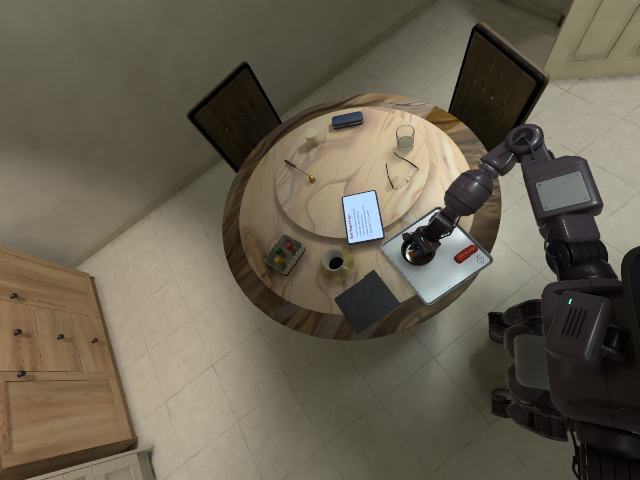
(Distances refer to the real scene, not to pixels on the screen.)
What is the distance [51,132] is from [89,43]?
633 millimetres

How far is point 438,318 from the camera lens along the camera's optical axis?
1814mm

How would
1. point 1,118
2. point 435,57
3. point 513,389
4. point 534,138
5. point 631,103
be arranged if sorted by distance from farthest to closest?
point 435,57, point 631,103, point 1,118, point 513,389, point 534,138

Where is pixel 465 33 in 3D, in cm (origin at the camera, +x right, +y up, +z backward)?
(129.5, 183.8, -267.9)

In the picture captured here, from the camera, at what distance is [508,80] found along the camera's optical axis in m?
1.212

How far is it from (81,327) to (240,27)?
7.975ft

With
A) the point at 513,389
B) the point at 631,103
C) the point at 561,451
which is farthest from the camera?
the point at 631,103

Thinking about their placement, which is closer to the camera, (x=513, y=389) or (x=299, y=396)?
(x=513, y=389)

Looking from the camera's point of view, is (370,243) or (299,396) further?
(299,396)

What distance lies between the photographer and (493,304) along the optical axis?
5.799ft

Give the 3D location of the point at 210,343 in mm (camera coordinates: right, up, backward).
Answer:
(-774, -732, -2129)

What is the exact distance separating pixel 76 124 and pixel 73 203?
671 millimetres

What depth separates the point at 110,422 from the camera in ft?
6.184

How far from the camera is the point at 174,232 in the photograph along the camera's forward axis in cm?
263.1

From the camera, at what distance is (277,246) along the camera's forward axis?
130.7 centimetres

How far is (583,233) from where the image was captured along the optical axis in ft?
2.563

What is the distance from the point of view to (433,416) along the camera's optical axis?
1627mm

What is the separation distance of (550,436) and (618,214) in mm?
1464

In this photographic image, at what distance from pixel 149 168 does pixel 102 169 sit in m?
0.323

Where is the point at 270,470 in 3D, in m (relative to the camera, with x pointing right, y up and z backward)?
(-0.283, -1.320, -1.724)

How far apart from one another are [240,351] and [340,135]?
1533mm

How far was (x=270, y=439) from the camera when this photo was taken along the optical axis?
70.36 inches

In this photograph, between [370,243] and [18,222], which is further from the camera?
[18,222]
